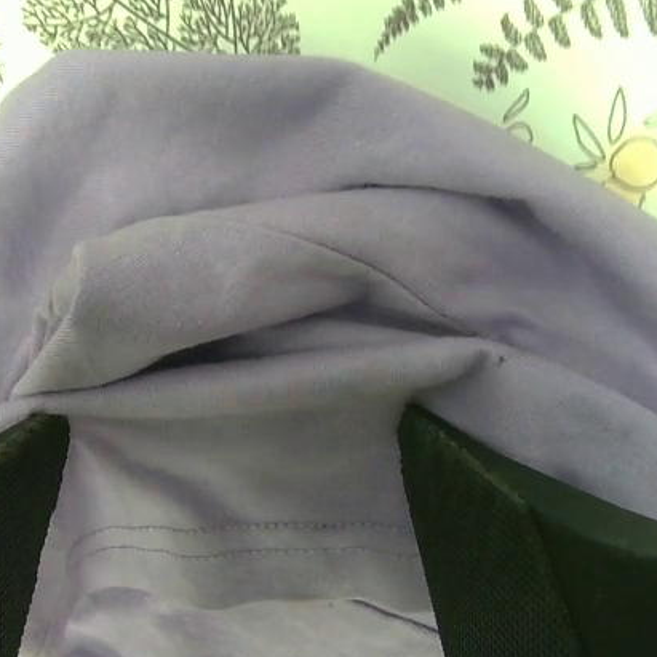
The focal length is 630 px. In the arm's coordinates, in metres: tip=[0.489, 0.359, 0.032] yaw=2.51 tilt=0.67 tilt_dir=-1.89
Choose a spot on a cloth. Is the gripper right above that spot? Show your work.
Cloth: at (216, 259)
Spot straight below the gripper: (231, 418)
Offset right in the image ~ 0.000 m
Offset up in the image ~ 0.039 m
Image right, in the arm's axes = (cos(yaw), sin(yaw)) = (cos(2.51), sin(2.51)) = (-0.807, 0.590)
Image up, in the arm's axes = (-sin(yaw), cos(yaw)) = (-0.590, -0.807)
Move = offset right * image right + offset up * image up = 0.000 * (-0.807, 0.590) + 0.039 * (-0.590, -0.807) = (-0.023, -0.031) m
New position = tip + move = (0.489, 0.359) + (-0.023, -0.031) = (0.466, 0.328) m
Distance to move = sqrt((-0.023)**2 + (-0.031)**2) = 0.039 m
Lined up (within 0.02 m)? 0.039 >= 0.02, so no
